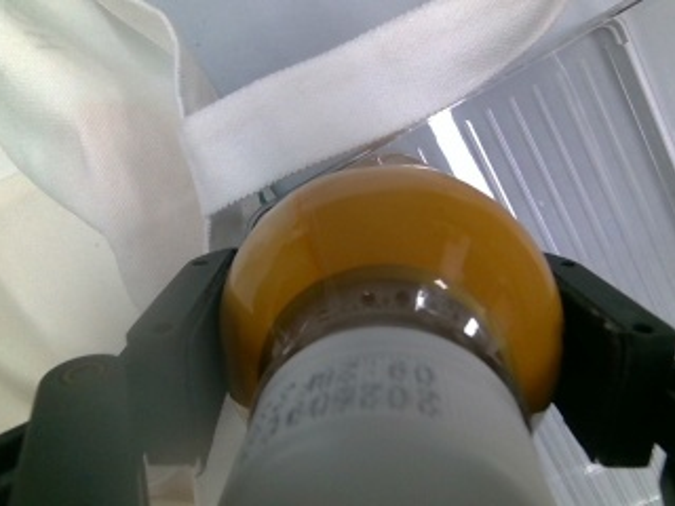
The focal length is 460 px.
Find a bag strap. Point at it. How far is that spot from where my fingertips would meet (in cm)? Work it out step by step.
Where the fingertips would meet: pixel (373, 279), depth ≈ 11.2 cm
Bag strap: pixel (365, 95), depth ≈ 10.8 cm
Ahead = object depth - fingertip depth = 10.8 - 11.2 = -0.4 cm
Right of the fingertips ≈ -0.2 cm
Down from the fingertips ≈ -4.3 cm
Straight-line distance = sqrt(ahead^2 + right^2 + down^2) = sqrt((-0.4)^2 + (-0.2)^2 + (-4.3)^2) = 4.3 cm
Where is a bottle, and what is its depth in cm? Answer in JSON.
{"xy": [397, 262], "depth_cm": 7.3}
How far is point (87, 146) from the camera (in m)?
0.131
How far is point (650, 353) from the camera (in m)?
0.070
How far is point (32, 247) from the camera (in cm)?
21.4
